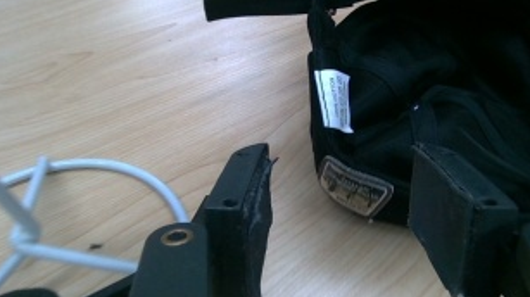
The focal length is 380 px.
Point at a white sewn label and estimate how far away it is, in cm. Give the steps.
Pixel: (332, 101)
Edges: (319, 102), (347, 100)
Size in the image = sqrt((347 - 319)^2 + (102 - 100)^2) = 28 px
Physical size ≈ 1.3 cm
Depth = focal length * physical size / size in the image = 380 * 1.3 / 28 = 17.6 cm
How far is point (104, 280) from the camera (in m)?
0.177
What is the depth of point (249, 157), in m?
0.095
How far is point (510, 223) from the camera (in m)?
0.072
